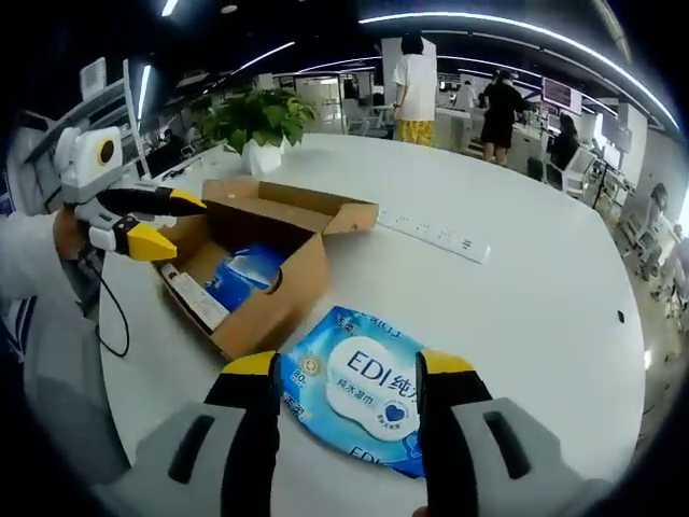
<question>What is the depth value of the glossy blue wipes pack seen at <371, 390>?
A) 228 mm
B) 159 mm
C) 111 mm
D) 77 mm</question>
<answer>B</answer>
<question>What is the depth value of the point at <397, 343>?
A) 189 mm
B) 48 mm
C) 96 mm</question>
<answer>A</answer>
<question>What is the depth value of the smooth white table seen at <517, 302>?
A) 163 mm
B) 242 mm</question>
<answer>B</answer>
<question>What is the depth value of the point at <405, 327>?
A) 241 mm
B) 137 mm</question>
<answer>A</answer>
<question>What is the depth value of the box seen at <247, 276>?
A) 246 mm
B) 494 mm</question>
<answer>A</answer>
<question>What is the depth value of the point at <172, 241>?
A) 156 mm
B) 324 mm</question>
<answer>B</answer>
